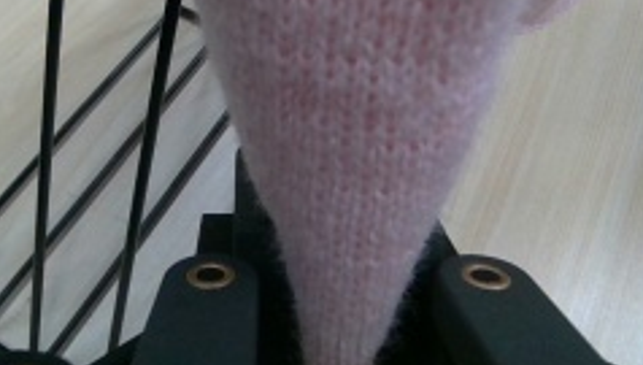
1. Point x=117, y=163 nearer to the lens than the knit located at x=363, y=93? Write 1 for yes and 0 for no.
0
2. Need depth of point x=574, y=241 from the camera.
Approx. 27.5 cm
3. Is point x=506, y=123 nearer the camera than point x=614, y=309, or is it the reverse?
Point x=614, y=309
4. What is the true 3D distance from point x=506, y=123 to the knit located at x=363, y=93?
Approx. 26.1 cm
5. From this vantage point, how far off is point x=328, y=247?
Approx. 7.0 cm
